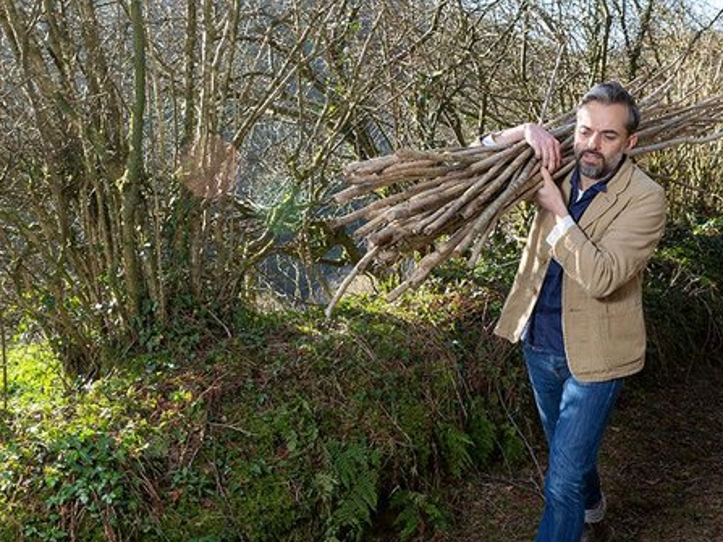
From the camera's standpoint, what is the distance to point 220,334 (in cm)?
446

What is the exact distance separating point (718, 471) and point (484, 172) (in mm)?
2483

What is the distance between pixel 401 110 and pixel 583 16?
2118mm

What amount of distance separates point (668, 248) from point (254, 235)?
388cm

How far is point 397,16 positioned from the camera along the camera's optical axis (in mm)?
5797

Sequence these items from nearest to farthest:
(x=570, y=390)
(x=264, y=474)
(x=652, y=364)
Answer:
1. (x=570, y=390)
2. (x=264, y=474)
3. (x=652, y=364)

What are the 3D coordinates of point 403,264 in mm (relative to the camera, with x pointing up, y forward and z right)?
(52, 6383, 331)

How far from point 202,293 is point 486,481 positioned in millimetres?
1863

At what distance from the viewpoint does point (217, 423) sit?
151 inches

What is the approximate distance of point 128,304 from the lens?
4379 mm

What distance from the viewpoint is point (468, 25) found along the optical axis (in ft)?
20.0

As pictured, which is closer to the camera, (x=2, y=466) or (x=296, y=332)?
(x=2, y=466)

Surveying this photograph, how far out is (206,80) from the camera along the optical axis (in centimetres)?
429

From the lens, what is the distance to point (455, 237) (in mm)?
3373

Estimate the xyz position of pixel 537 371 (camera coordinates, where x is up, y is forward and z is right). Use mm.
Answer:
(-406, 3298, 715)

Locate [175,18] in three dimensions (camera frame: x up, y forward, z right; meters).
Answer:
(1.37, 4.42, -1.01)

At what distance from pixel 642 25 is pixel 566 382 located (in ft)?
16.6

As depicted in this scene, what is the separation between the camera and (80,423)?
371 cm

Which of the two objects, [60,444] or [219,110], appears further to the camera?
[219,110]

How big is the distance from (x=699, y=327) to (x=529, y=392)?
240 cm

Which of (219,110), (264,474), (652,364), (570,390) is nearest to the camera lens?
(570,390)

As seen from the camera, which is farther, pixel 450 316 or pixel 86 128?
pixel 450 316

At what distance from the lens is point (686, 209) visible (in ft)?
26.8
